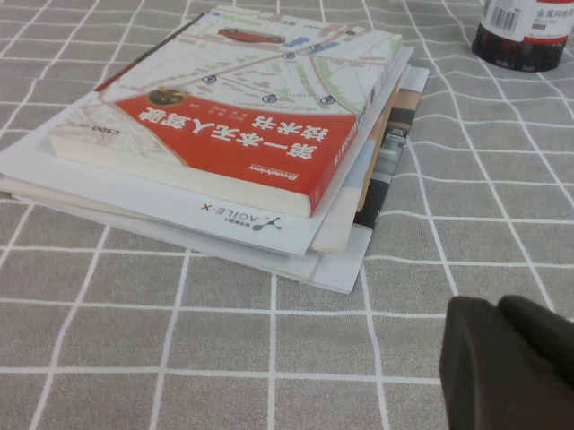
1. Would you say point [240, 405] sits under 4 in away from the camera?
nope
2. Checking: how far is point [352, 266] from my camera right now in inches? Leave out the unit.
11.8
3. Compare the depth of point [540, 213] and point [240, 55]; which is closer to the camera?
point [540, 213]
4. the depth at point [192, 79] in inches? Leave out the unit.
15.9
